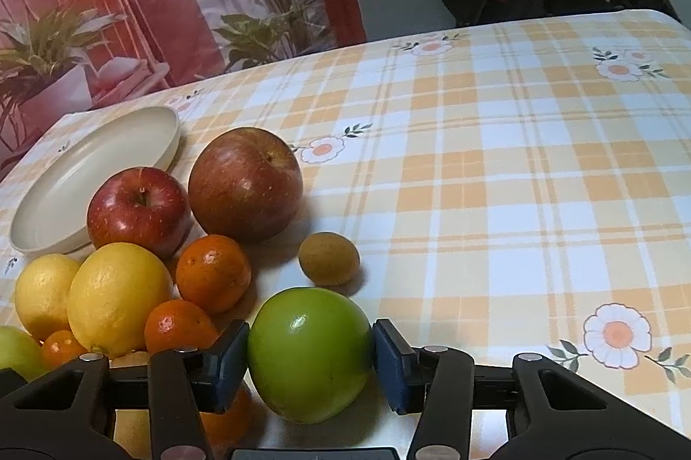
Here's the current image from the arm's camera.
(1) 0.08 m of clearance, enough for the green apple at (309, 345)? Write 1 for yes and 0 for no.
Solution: 1
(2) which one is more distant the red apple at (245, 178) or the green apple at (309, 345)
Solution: red apple
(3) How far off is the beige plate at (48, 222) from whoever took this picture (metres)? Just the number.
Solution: 0.365
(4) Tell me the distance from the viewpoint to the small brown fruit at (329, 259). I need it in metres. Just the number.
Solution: 0.197
